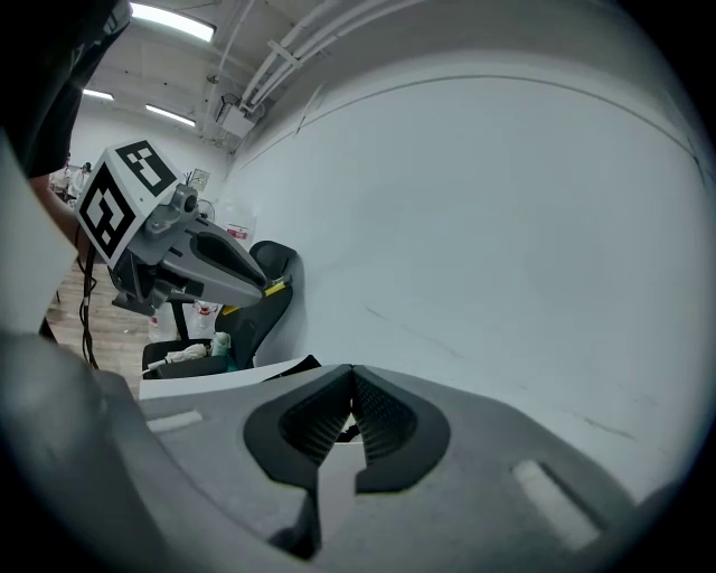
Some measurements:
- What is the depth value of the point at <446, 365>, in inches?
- It's about 16.1 inches away.
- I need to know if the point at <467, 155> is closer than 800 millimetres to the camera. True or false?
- True
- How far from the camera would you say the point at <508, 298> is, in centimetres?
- Estimated at 33.6 centimetres.
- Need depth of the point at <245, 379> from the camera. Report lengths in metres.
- Estimated at 0.429 metres.
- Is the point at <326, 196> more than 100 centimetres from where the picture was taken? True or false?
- False
